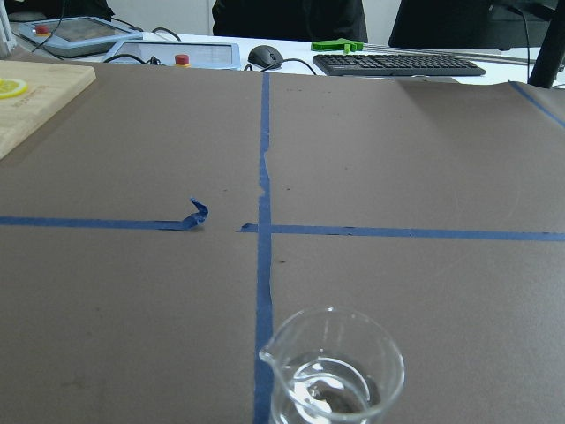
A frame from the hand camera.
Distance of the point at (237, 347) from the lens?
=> The camera is separated from the point at (237, 347) by 225 mm.
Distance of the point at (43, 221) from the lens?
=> The camera is separated from the point at (43, 221) by 302 mm.
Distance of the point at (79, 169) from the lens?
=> The camera is separated from the point at (79, 169) by 365 mm.
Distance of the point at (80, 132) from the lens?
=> The camera is separated from the point at (80, 132) by 423 mm.
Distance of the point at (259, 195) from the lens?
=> The camera is separated from the point at (259, 195) by 351 mm.
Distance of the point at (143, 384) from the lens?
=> The camera is separated from the point at (143, 384) by 203 mm.
